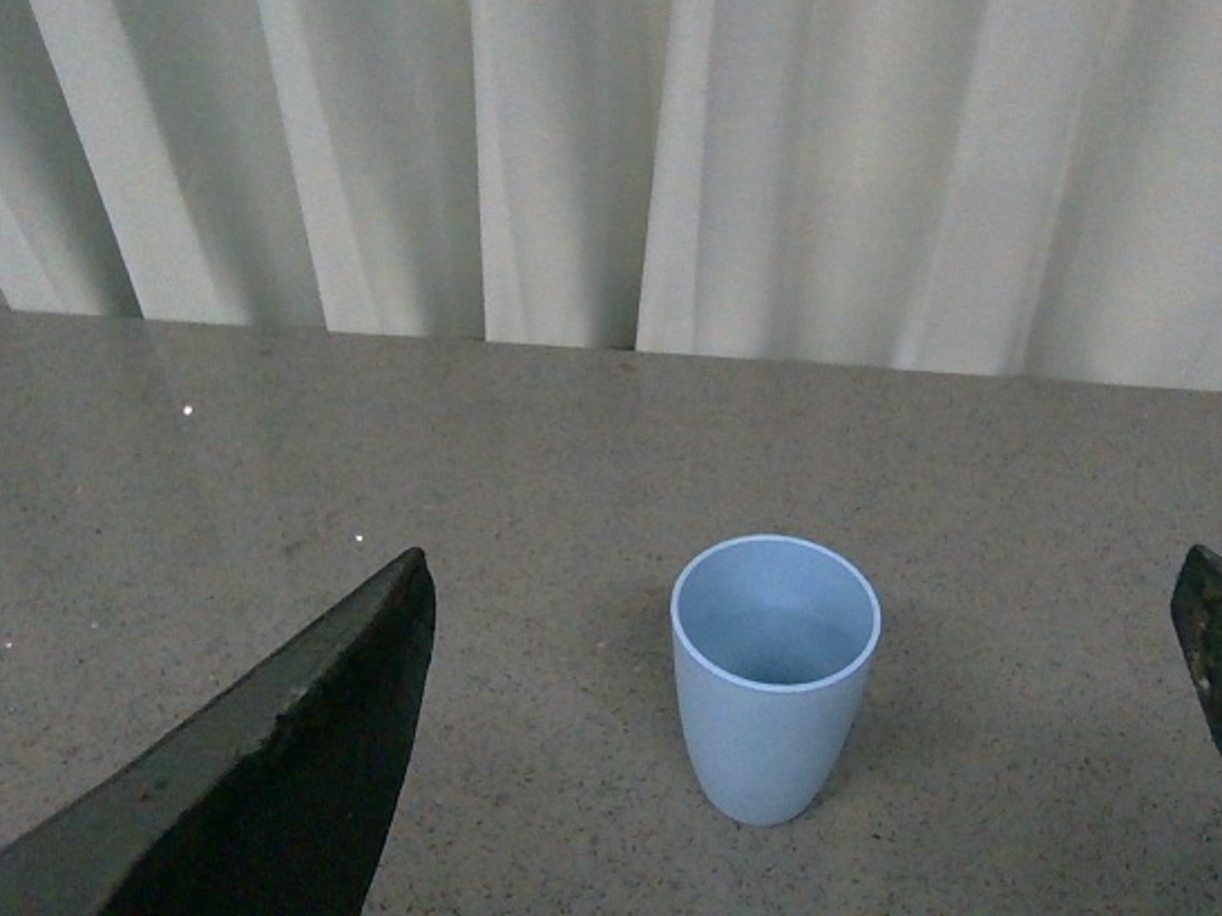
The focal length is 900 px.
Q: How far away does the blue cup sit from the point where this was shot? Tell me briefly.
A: 0.38 metres.
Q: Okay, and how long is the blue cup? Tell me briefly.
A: Probably 0.11 metres.
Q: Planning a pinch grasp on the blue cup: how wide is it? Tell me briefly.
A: About 0.07 metres.
